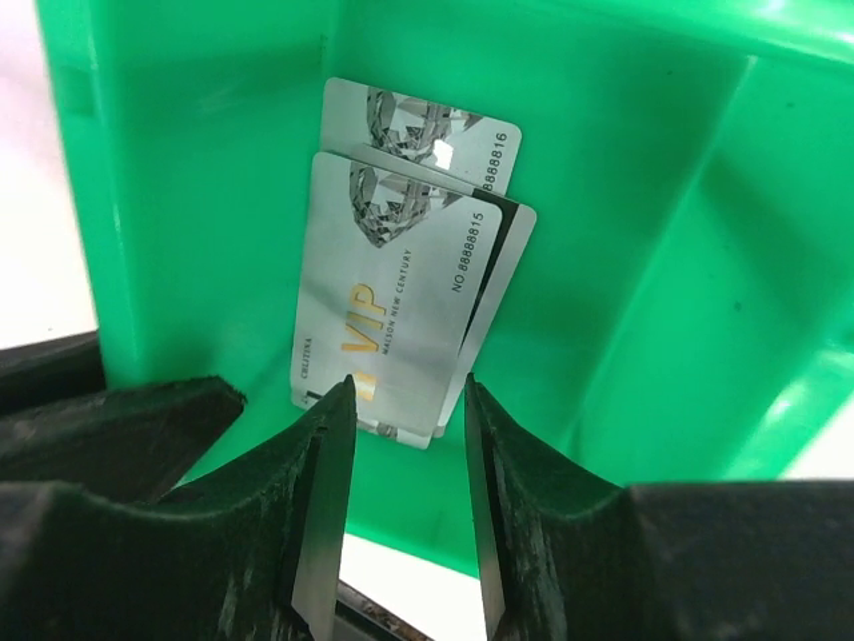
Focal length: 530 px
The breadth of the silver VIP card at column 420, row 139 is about 2.0 centimeters.
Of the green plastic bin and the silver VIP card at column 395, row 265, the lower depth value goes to the green plastic bin.
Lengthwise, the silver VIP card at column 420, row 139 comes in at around 5.5 centimeters.
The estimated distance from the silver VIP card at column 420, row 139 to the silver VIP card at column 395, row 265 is 3.9 centimeters.
